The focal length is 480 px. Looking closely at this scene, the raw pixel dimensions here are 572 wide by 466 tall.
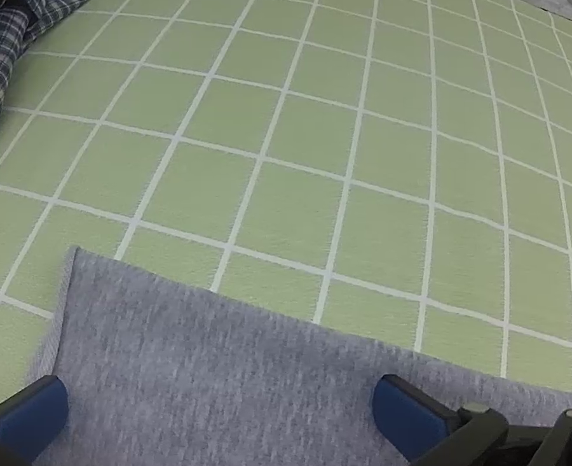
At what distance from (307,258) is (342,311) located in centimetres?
2.5

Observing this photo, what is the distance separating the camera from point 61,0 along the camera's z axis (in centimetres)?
26.0

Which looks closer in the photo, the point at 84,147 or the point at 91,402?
the point at 91,402

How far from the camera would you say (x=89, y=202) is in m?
0.188

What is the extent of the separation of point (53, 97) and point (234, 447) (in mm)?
195

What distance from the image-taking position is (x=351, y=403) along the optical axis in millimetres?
153

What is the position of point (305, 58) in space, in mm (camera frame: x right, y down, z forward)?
(13, -98, 255)

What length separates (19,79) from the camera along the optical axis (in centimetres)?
22.9

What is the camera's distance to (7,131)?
8.11 inches

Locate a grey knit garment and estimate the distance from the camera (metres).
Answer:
(232,393), 0.152 metres

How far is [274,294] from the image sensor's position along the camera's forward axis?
6.93 inches

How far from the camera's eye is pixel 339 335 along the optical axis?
16.4cm

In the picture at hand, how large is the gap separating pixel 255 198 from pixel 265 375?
76mm

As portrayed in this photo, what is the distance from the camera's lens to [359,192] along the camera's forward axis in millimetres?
207

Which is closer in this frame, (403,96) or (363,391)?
(363,391)

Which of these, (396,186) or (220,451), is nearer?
(220,451)

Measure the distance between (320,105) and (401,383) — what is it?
0.147 metres

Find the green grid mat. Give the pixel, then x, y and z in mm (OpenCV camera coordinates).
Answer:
(283, 125), at (-1, -51, 224)

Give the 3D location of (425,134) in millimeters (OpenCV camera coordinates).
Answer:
(72, -51, 234)
